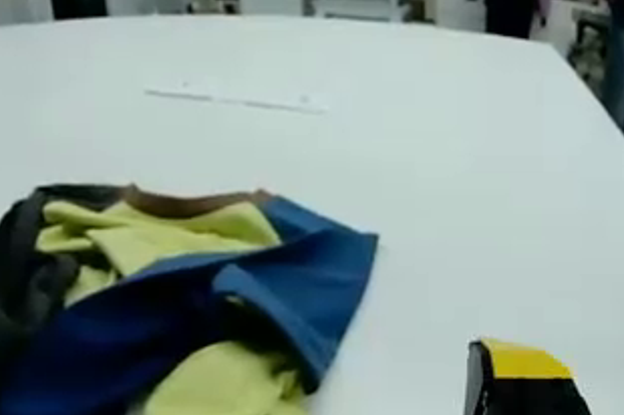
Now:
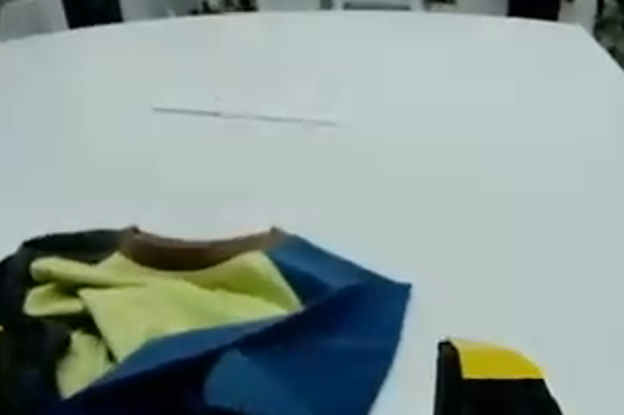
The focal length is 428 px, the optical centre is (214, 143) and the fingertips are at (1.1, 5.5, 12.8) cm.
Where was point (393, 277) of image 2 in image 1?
[361, 230]
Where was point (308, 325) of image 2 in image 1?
[292, 255]
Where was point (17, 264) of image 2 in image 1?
[29, 207]
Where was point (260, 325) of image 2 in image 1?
[249, 252]
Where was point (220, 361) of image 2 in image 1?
[221, 270]
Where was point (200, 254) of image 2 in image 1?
[195, 205]
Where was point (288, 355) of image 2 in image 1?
[276, 275]
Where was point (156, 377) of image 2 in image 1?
[166, 278]
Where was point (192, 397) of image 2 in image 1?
[198, 297]
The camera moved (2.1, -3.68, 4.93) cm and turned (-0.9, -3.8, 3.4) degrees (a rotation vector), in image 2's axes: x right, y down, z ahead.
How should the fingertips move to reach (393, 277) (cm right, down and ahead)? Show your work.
Same point in image 1: (361, 230)
Lens distortion: too large to triangulate
Estimated depth ≈ 27.7 cm
Right of the camera ≈ 12.8 cm
Down from the camera ≈ 9.6 cm
From the fingertips = (right, down, depth) − fingertips = (12.8, 9.6, 27.7) − (1.1, 5.5, 12.8) = (11.7, 4.1, 14.9) cm
Between the fingers? no
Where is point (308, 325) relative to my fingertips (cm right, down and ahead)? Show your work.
Same point in image 1: (292, 255)
Lens distortion: too large to triangulate
Estimated depth ≈ 22.6 cm
Right of the camera ≈ 5.4 cm
Down from the camera ≈ 10.4 cm
From the fingertips = (right, down, depth) − fingertips = (5.4, 10.4, 22.6) − (1.1, 5.5, 12.8) = (4.3, 4.9, 9.8) cm
Between the fingers? no
